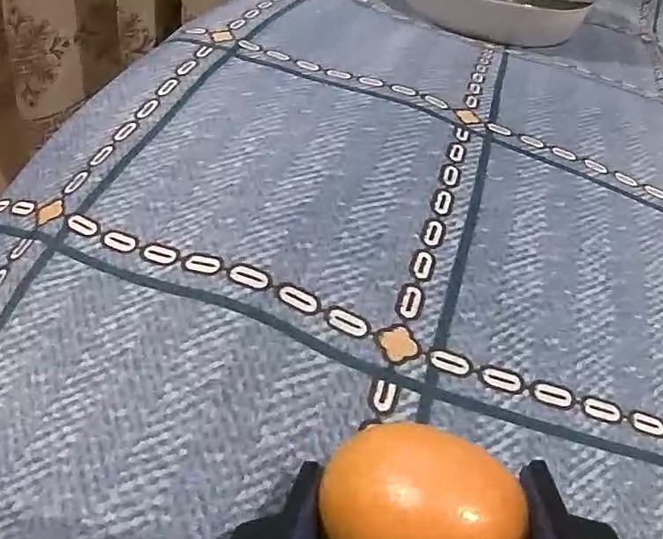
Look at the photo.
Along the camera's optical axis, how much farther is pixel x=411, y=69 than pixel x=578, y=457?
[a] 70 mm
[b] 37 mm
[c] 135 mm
c

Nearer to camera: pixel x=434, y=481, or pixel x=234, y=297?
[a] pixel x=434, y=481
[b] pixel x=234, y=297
a

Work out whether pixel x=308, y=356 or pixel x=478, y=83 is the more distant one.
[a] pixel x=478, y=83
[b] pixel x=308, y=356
a

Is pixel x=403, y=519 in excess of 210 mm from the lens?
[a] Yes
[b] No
b

